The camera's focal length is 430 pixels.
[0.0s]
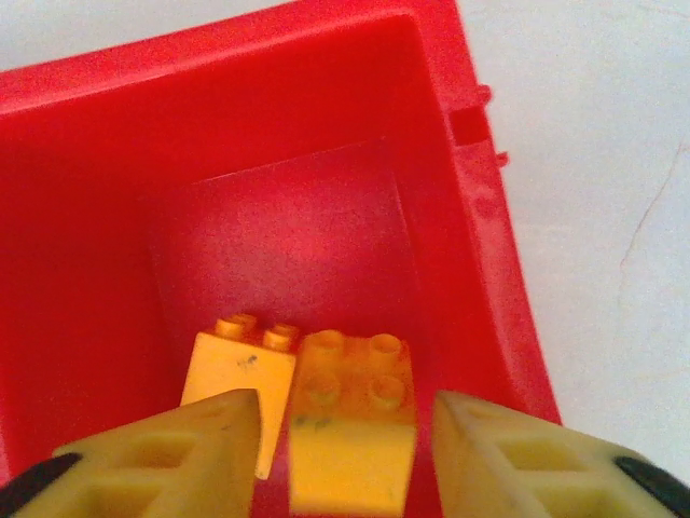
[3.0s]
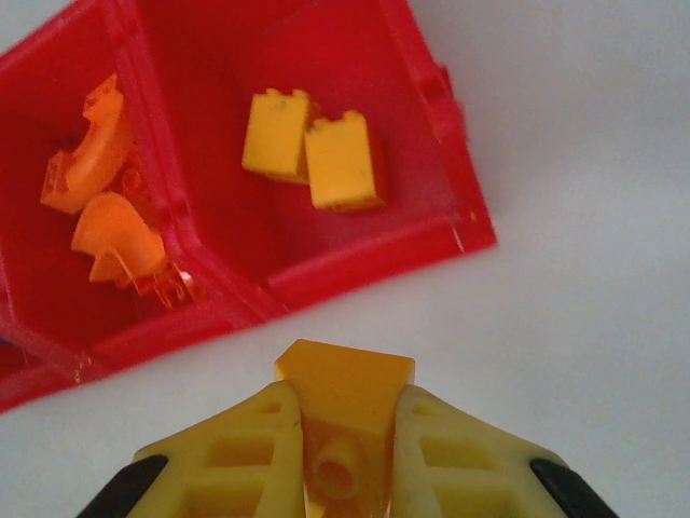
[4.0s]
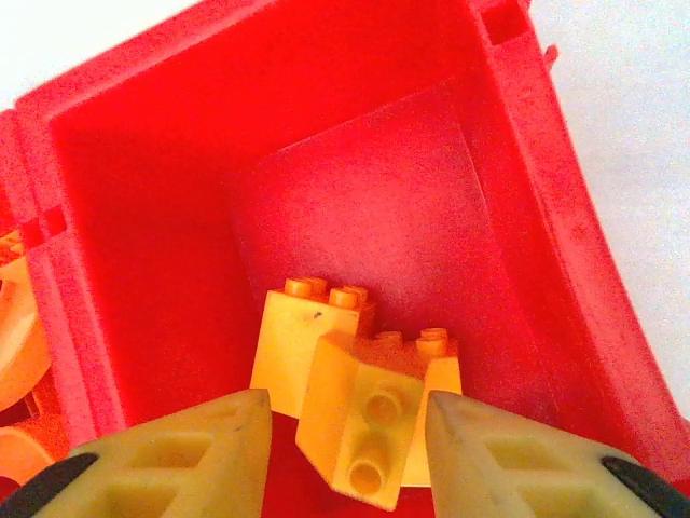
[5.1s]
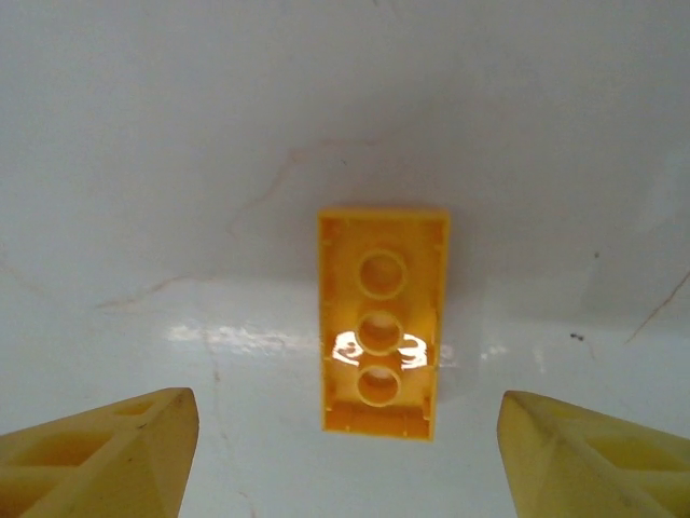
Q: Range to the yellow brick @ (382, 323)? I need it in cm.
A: 11.1 cm
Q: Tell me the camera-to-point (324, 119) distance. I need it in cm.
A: 10.8 cm
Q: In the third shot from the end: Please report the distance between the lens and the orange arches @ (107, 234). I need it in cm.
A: 23.7 cm
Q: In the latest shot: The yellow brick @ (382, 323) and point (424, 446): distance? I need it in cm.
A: 5.0 cm
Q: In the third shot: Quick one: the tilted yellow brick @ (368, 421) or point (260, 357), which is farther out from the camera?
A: point (260, 357)
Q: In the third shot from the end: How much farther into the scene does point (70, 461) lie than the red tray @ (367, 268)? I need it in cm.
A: 11.2 cm
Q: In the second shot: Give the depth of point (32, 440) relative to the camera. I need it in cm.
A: 32.2 cm
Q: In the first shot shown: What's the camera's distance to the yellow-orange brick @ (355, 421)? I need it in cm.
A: 10.2 cm
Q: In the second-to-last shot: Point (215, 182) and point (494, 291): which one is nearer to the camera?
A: point (494, 291)
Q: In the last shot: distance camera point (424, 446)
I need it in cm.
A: 13.3 cm
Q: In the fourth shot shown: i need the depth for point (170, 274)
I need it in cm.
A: 12.9 cm
